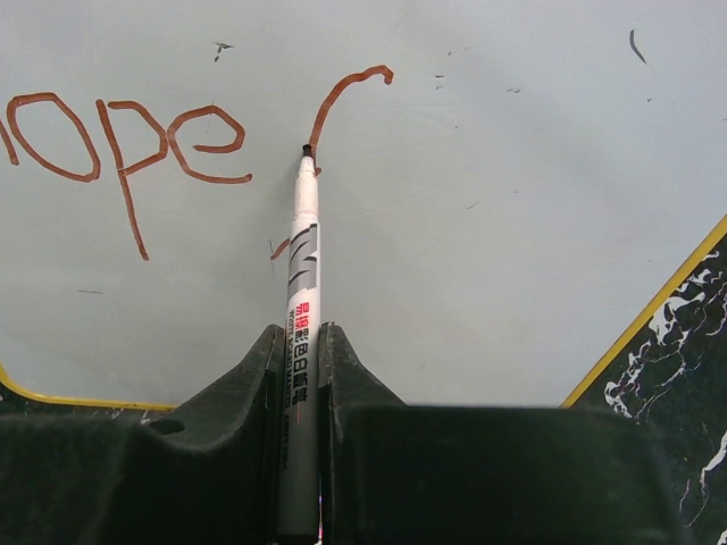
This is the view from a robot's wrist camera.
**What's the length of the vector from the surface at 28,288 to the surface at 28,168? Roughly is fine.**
Approx. 7 cm.

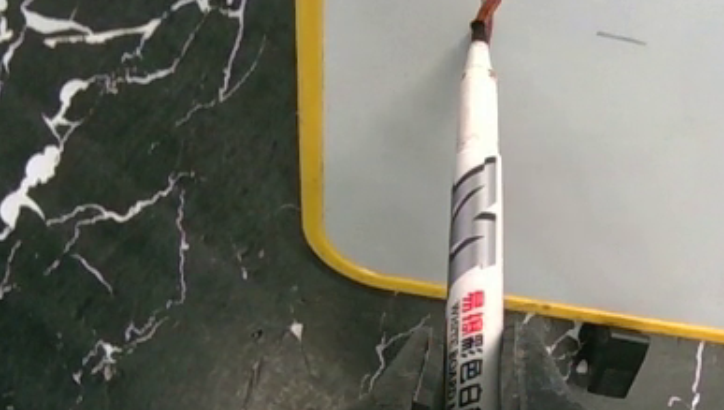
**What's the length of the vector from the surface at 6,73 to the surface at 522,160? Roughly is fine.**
Approx. 18 cm.

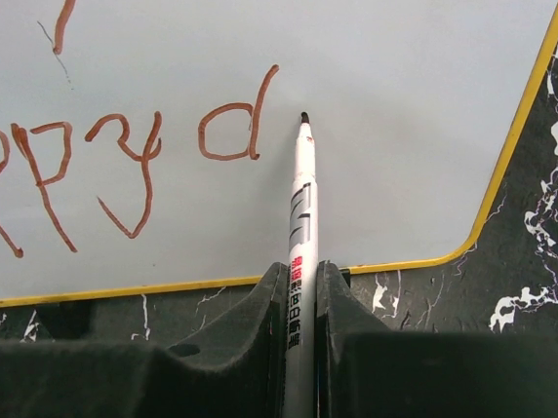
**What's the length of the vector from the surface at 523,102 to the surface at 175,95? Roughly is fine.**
Approx. 15 cm.

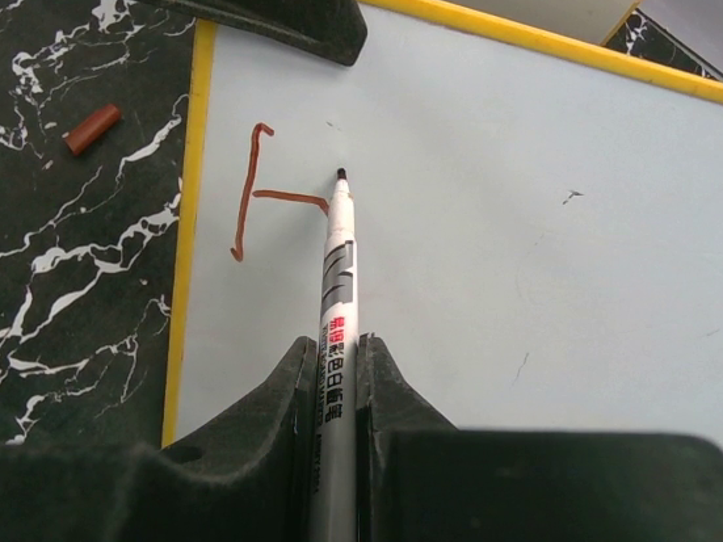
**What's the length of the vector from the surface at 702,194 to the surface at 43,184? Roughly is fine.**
Approx. 37 cm.

